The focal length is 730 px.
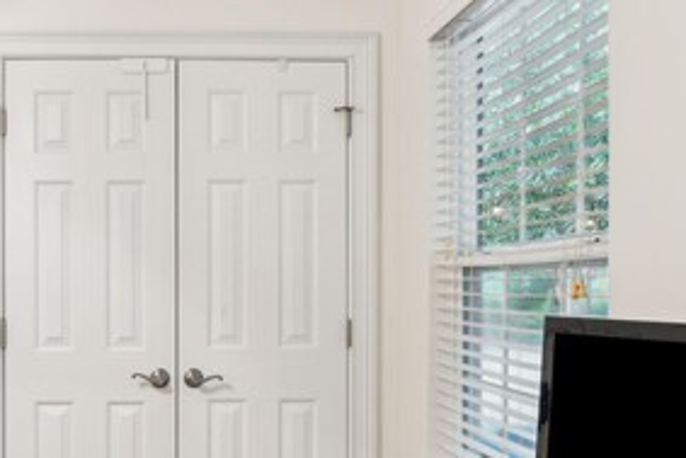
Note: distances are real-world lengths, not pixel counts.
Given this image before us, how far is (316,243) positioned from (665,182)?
1.36 metres

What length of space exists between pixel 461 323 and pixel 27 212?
1517 millimetres

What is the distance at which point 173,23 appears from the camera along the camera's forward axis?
2.62 meters

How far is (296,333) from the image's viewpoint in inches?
105

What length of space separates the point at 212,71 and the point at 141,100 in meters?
0.28

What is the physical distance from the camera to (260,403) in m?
2.61

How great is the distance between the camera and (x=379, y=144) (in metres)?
2.75

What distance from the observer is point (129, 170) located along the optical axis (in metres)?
2.54

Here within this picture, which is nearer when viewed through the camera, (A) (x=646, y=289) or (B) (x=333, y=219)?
(A) (x=646, y=289)

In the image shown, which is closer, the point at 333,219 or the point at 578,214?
the point at 578,214

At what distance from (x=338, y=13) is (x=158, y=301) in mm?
1235

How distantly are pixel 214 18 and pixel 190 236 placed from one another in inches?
31.3

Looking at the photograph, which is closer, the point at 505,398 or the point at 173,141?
the point at 505,398

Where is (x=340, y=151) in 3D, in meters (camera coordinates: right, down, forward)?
(-0.03, -0.28, 2.73)

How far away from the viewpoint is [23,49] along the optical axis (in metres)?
2.48

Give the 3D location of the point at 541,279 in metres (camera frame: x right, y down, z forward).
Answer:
(0.49, 0.14, 2.03)

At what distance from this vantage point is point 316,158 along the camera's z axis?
8.89 feet

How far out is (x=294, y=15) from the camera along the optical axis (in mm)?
2731

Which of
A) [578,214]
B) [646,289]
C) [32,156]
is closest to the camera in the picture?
[646,289]

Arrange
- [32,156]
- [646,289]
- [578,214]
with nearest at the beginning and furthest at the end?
1. [646,289]
2. [578,214]
3. [32,156]

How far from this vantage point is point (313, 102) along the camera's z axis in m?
2.73

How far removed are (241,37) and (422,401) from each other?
4.72ft

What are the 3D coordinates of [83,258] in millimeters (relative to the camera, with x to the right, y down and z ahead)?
(-926, 101, 2482)
